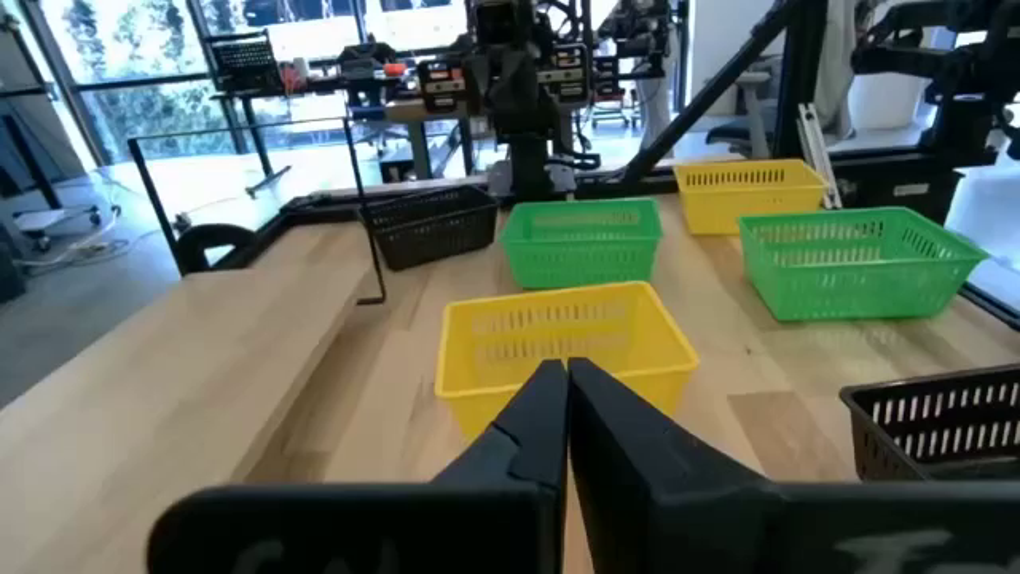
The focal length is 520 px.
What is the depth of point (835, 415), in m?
0.325
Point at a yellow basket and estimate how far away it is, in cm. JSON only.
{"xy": [608, 324], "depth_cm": 39.7}
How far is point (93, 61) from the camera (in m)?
3.519
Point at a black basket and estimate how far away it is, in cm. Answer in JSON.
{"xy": [936, 423], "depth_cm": 27.4}
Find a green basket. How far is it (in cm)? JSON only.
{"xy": [912, 263], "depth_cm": 38.4}
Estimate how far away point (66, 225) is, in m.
3.712
